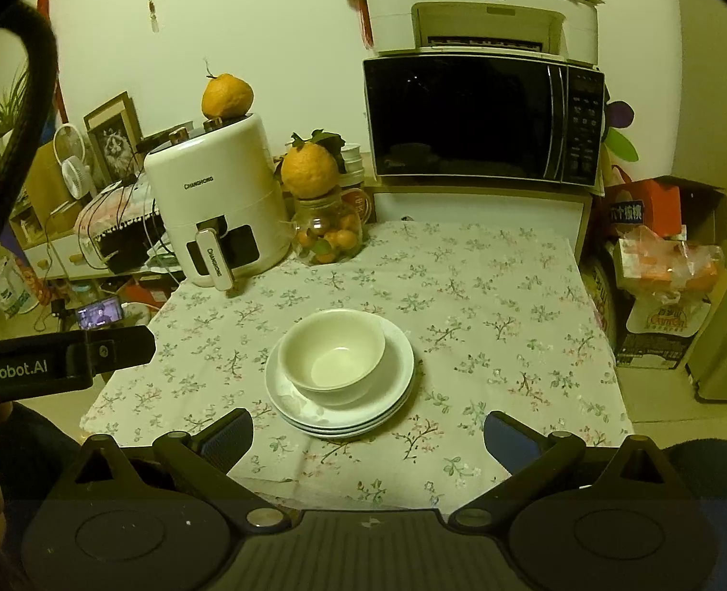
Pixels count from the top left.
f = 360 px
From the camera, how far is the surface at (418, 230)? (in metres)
0.724 m
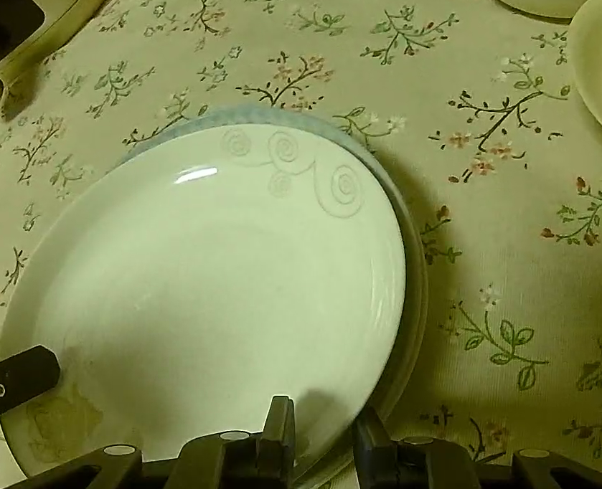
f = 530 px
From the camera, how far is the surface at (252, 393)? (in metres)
0.171 m
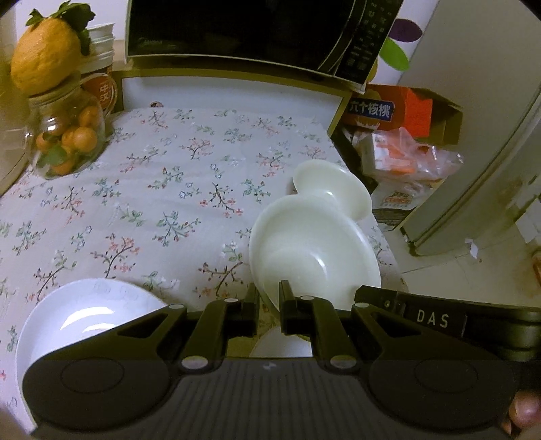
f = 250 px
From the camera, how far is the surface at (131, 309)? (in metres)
0.178 m
